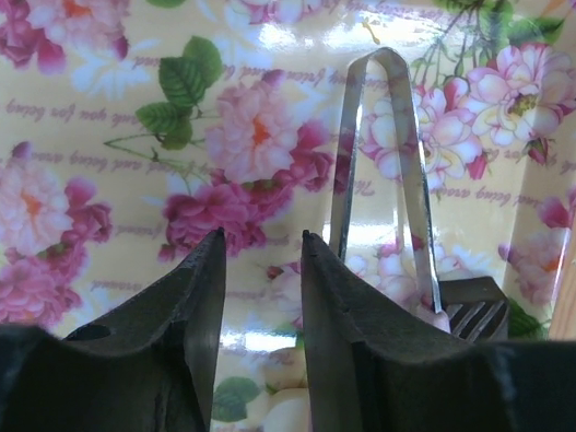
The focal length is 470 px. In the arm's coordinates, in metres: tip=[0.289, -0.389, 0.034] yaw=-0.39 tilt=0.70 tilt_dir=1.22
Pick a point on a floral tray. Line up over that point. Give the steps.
Floral tray: pixel (70, 86)
Where the gripper would land: (264, 226)
Error right in the picture ≈ -0.063 m
Error up in the picture ≈ 0.046 m
Picture right, in the arm's axes = (cos(yaw), sin(yaw)) = (cos(-0.39), sin(-0.39)) = (0.925, -0.380)
Picture up, in the arm's axes = (-sin(yaw), cos(yaw)) = (0.380, 0.925)
Move = error right × picture right + error up × picture up = -0.063 × (0.925, -0.380) + 0.046 × (0.380, 0.925) = (-0.041, 0.066) m
Goal = tip + move = (0.289, -0.389) + (-0.041, 0.066) = (0.248, -0.323) m
Length of the move = √((-0.041)² + 0.066²) = 0.078 m
Already lined up (within 0.02 m)? 0.078 ≥ 0.02, so no
